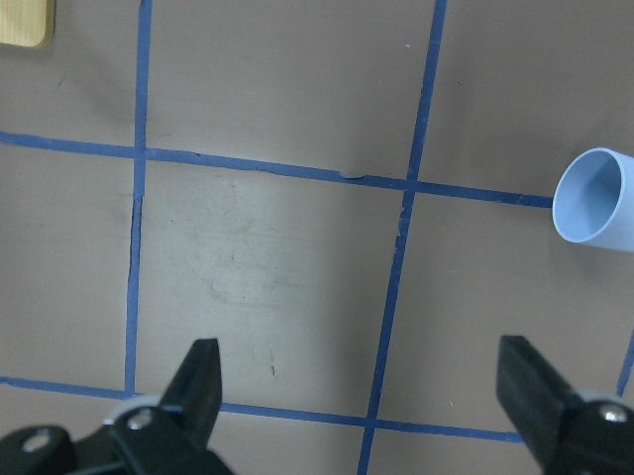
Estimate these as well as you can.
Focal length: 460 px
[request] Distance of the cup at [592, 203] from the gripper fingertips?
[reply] approximately 34.1cm
